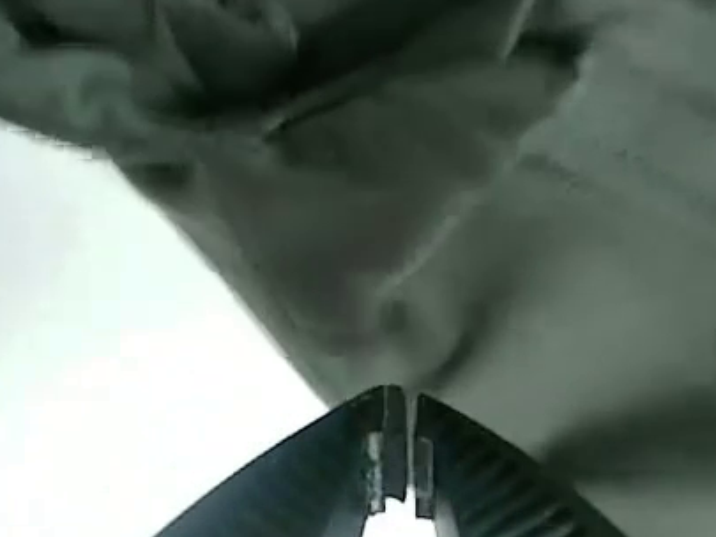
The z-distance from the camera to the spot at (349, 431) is 0.122 metres.
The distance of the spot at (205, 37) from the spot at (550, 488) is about 0.086 metres.
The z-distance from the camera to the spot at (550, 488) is 0.104 metres.
